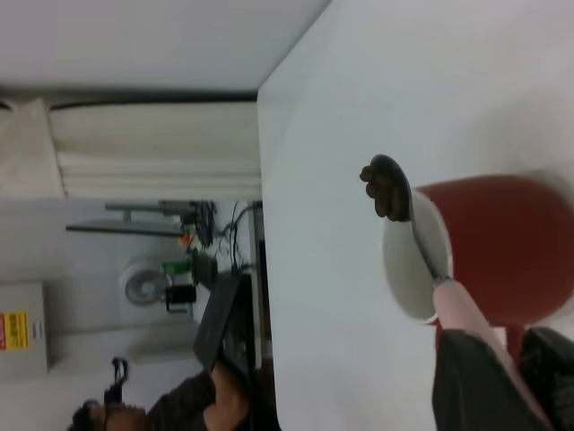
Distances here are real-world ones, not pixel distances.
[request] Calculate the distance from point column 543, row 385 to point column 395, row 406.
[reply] approx. 17.4 inches
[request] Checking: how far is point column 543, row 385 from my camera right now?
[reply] approx. 4.6 inches
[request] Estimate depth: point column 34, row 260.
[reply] approx. 100.8 inches
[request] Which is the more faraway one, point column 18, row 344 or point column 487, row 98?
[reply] point column 18, row 344
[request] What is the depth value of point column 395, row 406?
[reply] approx. 20.8 inches
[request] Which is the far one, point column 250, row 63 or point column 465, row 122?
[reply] point column 250, row 63
